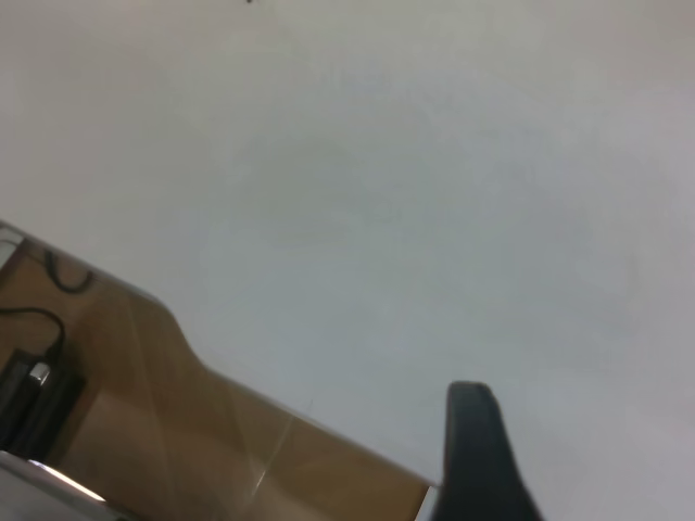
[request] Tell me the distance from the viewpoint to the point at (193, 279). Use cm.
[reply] 44 cm
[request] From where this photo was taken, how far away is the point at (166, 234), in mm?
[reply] 453 mm
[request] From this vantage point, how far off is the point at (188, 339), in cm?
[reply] 43 cm
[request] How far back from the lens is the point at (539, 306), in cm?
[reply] 44 cm
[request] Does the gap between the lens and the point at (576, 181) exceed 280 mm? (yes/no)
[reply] yes
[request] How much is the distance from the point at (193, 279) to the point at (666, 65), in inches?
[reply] 15 in
